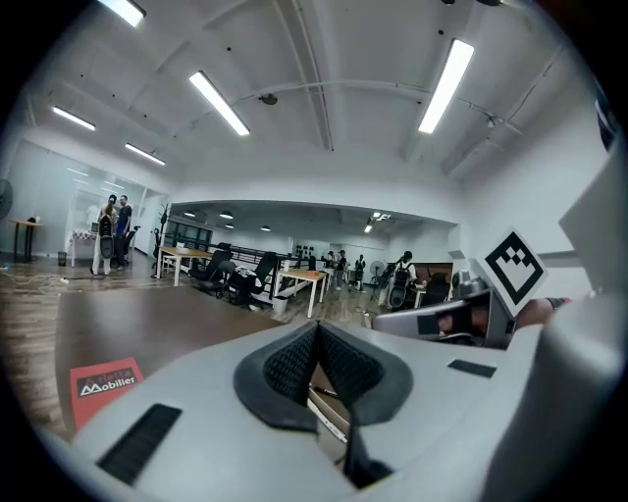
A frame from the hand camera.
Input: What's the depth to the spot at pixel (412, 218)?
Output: 242.7 cm
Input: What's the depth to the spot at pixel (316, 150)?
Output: 271.4 cm
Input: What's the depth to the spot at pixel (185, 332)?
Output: 38.9 cm
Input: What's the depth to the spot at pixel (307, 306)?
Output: 301.3 cm
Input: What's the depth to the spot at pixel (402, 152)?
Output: 234.6 cm
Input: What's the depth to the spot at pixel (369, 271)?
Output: 494.6 cm
